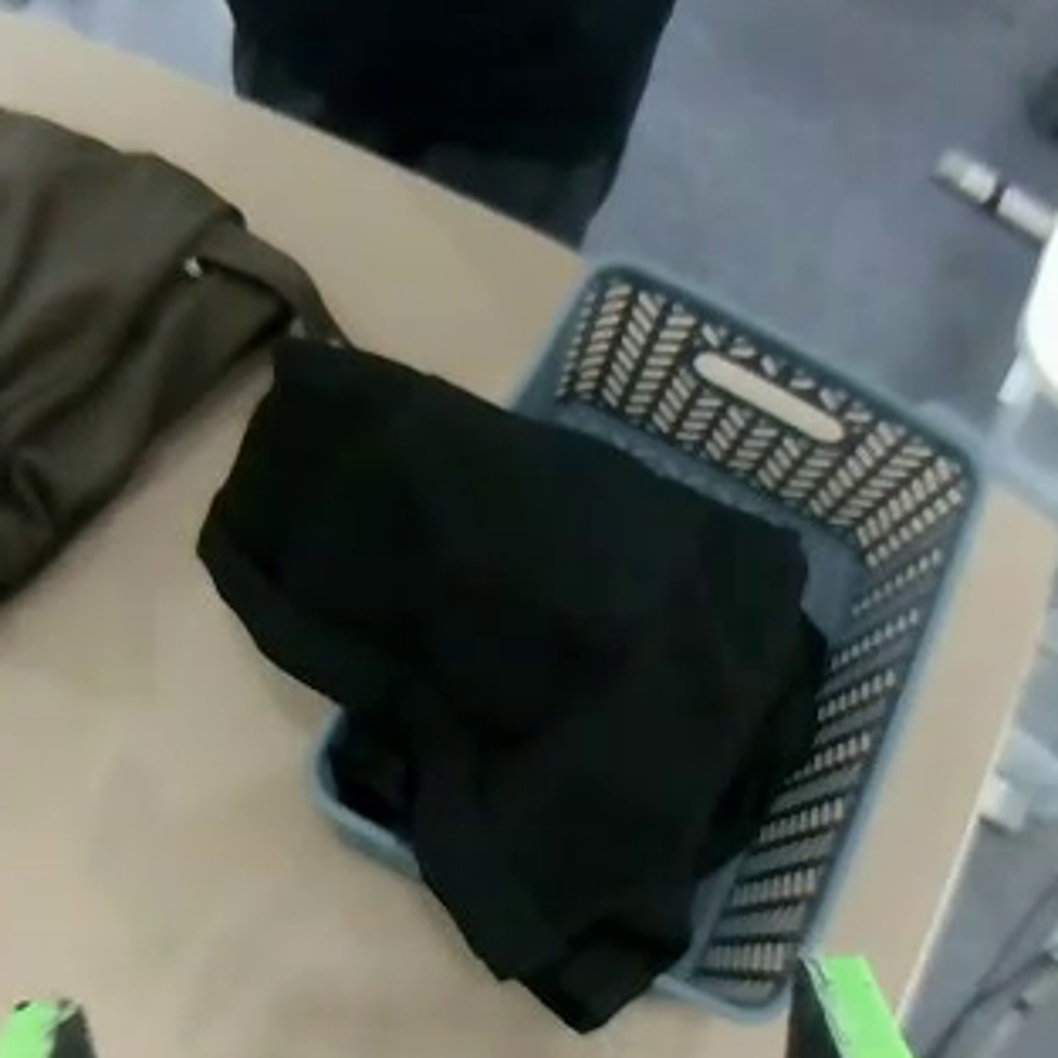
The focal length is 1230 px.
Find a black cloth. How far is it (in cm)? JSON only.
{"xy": [572, 654], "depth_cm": 43.8}
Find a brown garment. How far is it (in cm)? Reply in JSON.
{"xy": [62, 292], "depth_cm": 56.6}
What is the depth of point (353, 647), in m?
0.473
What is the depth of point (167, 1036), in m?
0.559
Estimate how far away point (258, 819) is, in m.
0.593
